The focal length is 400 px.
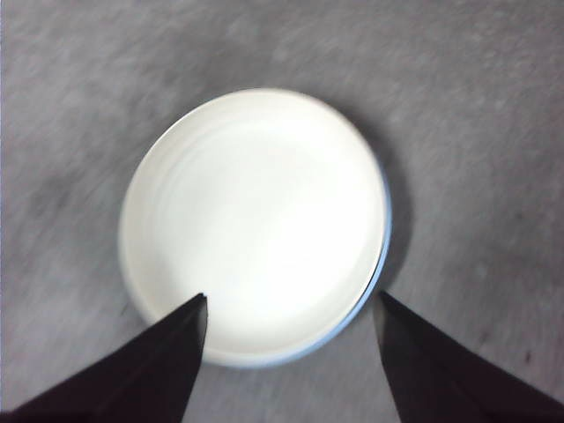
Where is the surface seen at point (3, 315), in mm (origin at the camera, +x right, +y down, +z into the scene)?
(-283, 105, 395)

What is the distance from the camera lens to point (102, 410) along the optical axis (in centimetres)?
6.7

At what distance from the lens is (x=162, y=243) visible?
333mm

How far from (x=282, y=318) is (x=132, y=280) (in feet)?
0.402

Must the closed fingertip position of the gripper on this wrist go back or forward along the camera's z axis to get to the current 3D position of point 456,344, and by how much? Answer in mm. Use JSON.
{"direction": "back", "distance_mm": 34}

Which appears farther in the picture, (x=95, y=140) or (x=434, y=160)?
(x=95, y=140)

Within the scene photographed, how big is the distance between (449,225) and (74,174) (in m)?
0.364

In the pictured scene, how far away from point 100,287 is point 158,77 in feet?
0.707

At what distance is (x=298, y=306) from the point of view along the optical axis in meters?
0.280

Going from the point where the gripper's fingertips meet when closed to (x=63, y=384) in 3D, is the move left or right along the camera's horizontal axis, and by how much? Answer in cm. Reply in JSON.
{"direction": "left", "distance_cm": 4.3}

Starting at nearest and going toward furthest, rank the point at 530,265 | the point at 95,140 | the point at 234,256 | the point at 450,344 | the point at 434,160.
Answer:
the point at 450,344 → the point at 530,265 → the point at 434,160 → the point at 234,256 → the point at 95,140

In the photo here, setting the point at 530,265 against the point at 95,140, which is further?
the point at 95,140

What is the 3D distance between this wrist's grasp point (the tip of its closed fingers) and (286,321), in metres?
0.162

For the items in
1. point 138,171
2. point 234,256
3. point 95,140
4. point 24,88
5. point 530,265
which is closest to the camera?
point 530,265

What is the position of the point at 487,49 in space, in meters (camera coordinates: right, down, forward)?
(0.145, -0.118, 0.292)

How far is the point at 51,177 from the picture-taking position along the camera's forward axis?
0.425 m

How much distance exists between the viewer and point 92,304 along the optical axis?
35.9cm

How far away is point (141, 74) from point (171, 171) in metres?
0.140

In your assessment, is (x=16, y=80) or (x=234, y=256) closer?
(x=234, y=256)

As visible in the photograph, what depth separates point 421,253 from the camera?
269mm

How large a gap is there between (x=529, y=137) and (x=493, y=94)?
0.130 ft

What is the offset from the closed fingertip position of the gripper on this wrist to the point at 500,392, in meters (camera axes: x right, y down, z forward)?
(0.037, 0.003, -0.053)

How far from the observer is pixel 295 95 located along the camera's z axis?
12.20 inches

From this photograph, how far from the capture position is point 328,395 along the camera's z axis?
0.266 metres

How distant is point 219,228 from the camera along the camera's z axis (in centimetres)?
32.3

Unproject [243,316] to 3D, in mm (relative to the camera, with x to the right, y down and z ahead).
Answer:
(-33, 78, 292)

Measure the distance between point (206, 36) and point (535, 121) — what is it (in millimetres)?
303
